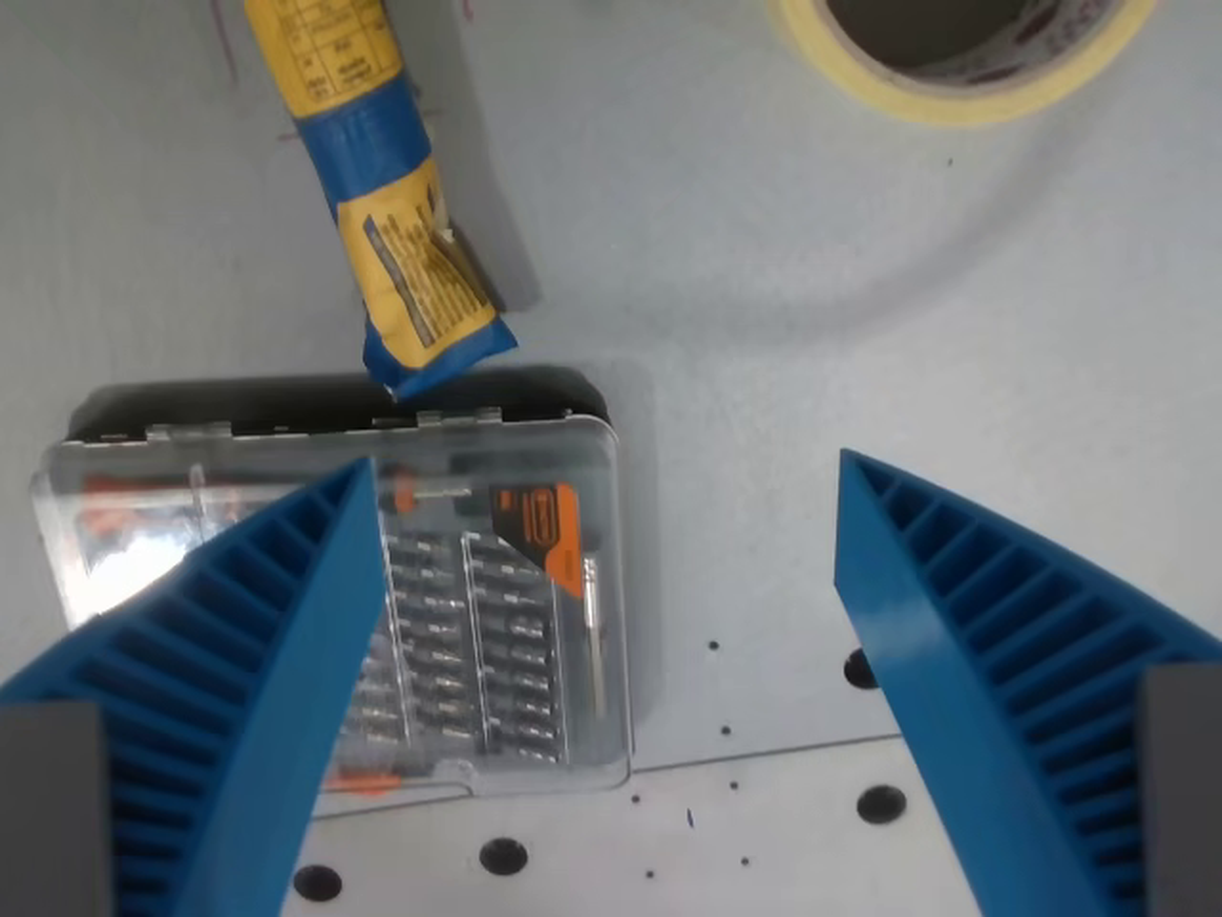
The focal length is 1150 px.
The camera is 33.1 cm above the table.
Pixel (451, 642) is 2.2 cm above the table.
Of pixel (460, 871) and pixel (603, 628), pixel (460, 871) is lower.
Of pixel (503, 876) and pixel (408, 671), pixel (503, 876) is lower.
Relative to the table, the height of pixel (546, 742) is 2.5 cm.
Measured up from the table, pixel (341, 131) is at 3.4 cm.
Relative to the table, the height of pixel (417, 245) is 3.2 cm.
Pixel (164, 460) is 1.9 cm above the table.
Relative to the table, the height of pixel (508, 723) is 2.4 cm.
